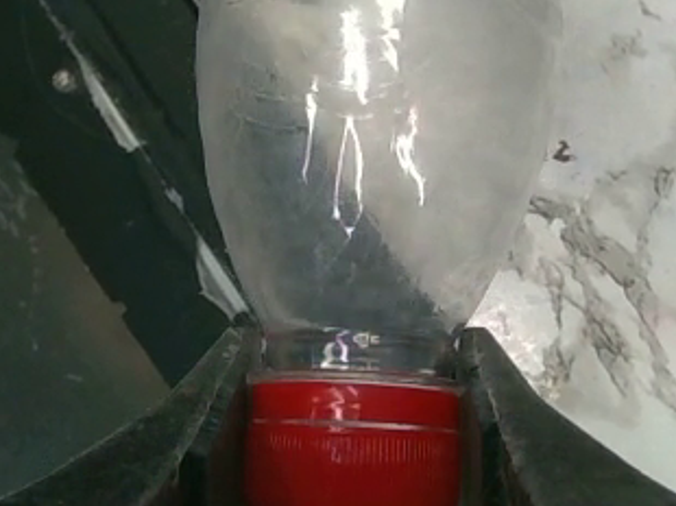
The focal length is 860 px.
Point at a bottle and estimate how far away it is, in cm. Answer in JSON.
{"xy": [380, 25], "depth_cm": 11.8}
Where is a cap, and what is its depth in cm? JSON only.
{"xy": [345, 452], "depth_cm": 10.5}
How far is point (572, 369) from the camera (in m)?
0.404
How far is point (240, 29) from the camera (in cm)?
12.5
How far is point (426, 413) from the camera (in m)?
0.100
